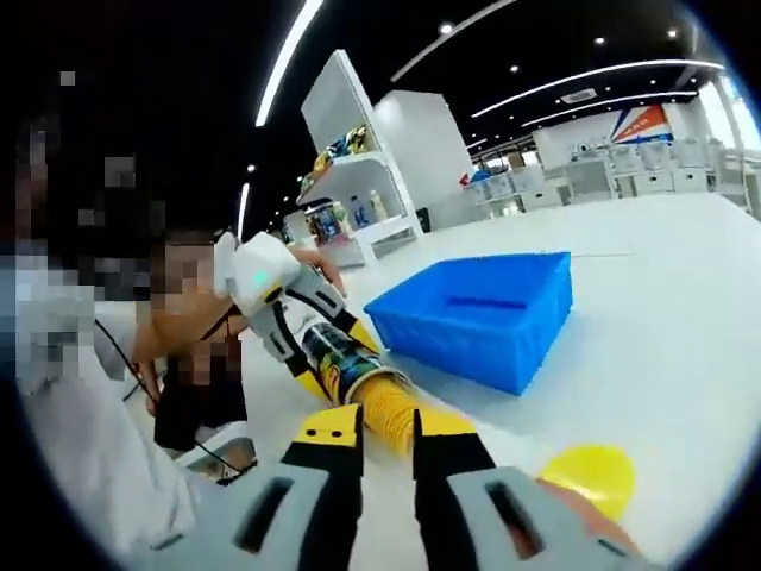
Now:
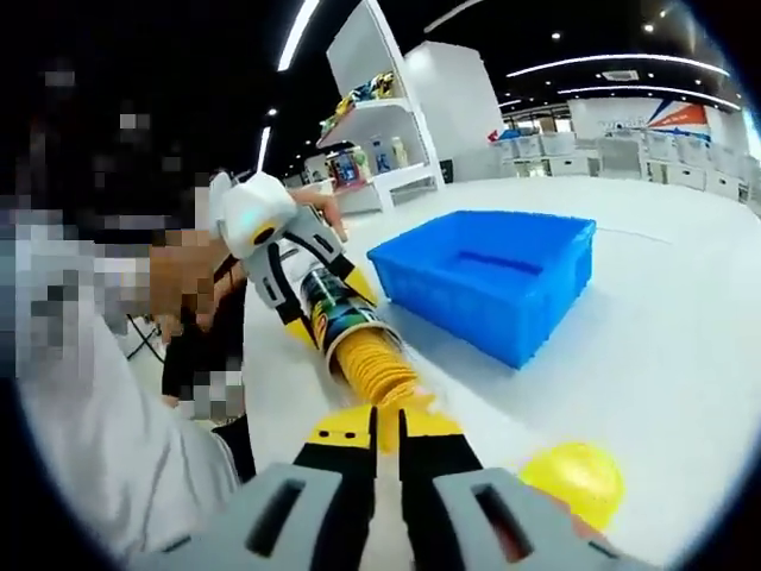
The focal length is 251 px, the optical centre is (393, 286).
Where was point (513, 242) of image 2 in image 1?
[497, 283]
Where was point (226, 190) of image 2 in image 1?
[232, 251]
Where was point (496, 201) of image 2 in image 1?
[475, 245]
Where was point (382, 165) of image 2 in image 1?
[361, 220]
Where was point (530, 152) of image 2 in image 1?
[502, 191]
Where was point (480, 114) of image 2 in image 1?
[450, 159]
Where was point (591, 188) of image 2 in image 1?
[564, 217]
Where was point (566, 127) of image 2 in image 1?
[533, 159]
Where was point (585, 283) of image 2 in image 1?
[568, 310]
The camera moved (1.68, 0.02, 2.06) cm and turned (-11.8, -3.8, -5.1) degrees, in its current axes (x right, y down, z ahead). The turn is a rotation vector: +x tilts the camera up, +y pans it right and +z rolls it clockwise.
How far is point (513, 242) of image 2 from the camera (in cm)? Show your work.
Same point in image 1: (497, 283)
Lens distortion: too large to triangulate
Depth by eye ≈ 30.1 cm
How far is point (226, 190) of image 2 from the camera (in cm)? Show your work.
Same point in image 1: (232, 251)
Lens distortion: too large to triangulate
Depth by eye ≈ 17.4 cm
